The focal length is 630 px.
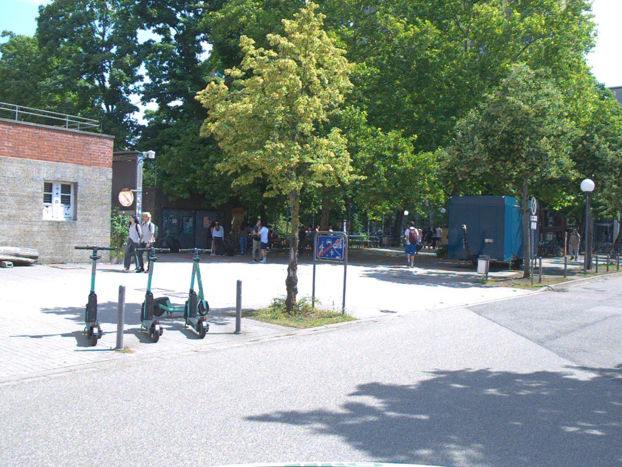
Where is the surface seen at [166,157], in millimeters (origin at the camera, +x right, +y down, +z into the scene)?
(-7203, -3620, 31192)

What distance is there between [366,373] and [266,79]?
23.8ft

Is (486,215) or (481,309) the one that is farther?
(486,215)

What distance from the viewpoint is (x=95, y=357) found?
7.68 meters

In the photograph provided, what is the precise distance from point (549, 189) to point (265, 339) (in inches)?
1072

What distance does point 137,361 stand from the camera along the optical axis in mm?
7737

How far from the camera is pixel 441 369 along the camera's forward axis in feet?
24.8

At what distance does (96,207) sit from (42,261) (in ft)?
8.32

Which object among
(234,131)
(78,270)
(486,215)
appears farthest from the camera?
(486,215)

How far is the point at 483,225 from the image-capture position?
26.7 meters

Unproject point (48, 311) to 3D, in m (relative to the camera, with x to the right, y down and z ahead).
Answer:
(-4.64, 1.31, 11.02)

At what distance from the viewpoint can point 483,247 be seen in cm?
2671

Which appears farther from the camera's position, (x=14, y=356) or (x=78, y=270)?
(x=78, y=270)

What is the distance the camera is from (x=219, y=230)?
3154 centimetres

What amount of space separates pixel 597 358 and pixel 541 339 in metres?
1.77

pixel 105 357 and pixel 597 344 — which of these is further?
pixel 597 344

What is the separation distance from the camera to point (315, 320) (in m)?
11.6

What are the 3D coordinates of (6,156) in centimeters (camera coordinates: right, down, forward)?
(-902, -217, 1841)

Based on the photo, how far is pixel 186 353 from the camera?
8336mm

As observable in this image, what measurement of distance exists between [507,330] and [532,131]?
12770 millimetres

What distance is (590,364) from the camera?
8258mm

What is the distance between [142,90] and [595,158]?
80.6 feet

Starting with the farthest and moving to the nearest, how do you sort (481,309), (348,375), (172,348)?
(481,309)
(172,348)
(348,375)
